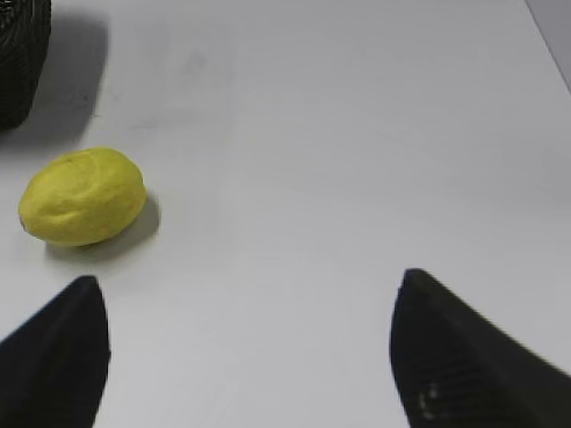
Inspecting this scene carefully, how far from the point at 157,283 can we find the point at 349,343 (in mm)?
133

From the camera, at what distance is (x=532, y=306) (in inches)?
15.03

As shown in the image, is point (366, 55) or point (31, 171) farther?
point (366, 55)

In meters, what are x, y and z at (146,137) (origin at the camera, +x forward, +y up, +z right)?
(0.467, 0.064, -0.115)

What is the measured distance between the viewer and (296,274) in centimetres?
39.0

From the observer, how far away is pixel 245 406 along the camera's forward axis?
0.333m

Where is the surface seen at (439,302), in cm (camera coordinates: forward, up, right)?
(10.5, -1.6, 2.8)

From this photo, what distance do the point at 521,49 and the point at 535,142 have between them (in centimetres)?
12.6

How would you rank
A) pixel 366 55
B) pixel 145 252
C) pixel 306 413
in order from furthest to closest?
pixel 366 55 > pixel 145 252 > pixel 306 413

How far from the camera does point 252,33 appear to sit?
0.562 metres

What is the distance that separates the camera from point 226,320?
36.6cm

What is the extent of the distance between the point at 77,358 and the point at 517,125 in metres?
0.461

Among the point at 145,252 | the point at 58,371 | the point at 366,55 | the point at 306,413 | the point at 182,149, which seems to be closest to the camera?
the point at 58,371

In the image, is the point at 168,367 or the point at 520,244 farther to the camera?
the point at 520,244

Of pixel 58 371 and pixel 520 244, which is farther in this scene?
pixel 520 244

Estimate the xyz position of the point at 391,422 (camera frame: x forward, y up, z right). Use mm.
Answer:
(332, -119, 60)

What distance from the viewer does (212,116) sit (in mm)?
486

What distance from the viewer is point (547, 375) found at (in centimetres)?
8.3

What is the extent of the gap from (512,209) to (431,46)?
0.200 metres

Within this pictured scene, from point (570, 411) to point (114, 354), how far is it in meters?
0.316

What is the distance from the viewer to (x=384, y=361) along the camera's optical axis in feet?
1.162

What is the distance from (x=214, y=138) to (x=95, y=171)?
0.418 feet

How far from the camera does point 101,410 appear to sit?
32.8cm
